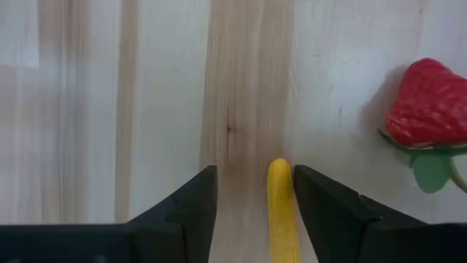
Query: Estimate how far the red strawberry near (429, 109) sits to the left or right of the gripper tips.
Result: Roughly 5.4 cm right.
